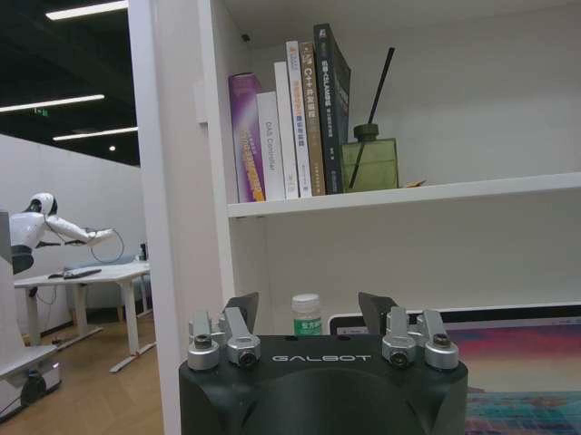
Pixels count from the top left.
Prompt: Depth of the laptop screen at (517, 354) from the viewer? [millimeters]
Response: 345 mm

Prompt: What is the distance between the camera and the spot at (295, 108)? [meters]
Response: 0.534 m

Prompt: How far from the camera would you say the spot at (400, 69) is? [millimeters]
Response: 692 mm

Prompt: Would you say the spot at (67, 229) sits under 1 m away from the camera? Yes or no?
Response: no

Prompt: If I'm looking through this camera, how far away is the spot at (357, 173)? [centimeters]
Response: 58.5 cm

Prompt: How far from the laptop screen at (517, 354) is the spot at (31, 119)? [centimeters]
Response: 776.5 cm

